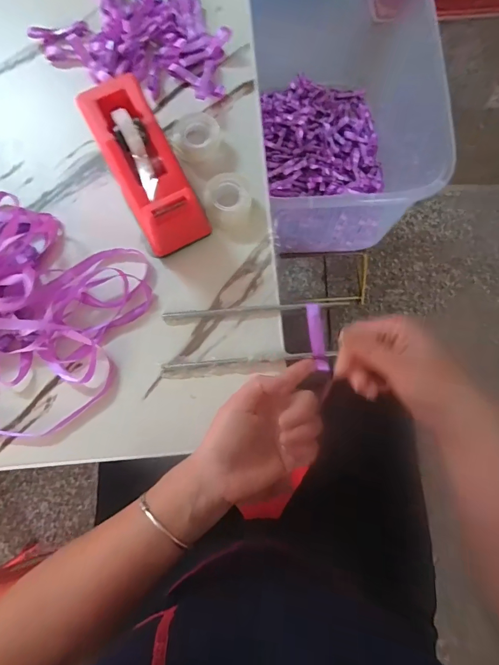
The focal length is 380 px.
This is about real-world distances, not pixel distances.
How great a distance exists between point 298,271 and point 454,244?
523mm

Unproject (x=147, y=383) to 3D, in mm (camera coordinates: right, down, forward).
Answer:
(-95, 48, 352)

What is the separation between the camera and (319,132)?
0.83m

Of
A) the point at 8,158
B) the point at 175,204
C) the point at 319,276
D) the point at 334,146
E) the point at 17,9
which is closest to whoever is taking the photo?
the point at 175,204

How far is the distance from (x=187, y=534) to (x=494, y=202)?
1.42 metres

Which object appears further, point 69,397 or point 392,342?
point 69,397

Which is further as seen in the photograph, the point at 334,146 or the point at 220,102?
the point at 334,146

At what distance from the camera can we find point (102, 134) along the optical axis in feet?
1.10

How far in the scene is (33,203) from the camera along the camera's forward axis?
1.267 ft

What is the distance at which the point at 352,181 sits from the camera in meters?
0.78

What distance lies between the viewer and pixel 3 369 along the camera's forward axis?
0.35 metres

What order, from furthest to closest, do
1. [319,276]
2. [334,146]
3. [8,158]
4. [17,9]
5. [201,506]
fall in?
[319,276], [334,146], [17,9], [8,158], [201,506]

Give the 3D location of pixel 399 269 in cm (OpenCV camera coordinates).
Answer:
(46.4, -19.6, 116.9)

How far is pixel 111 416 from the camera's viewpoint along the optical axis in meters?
0.35

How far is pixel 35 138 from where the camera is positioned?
0.41m

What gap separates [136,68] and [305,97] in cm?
57.6

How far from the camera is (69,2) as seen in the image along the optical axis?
50.9 cm

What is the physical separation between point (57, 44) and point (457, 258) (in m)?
1.20

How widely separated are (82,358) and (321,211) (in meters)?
0.58

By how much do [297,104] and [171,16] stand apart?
48.9cm

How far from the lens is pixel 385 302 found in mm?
1138

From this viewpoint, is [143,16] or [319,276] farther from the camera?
[319,276]

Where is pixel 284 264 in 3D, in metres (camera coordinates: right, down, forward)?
(0.109, -0.213, 1.186)
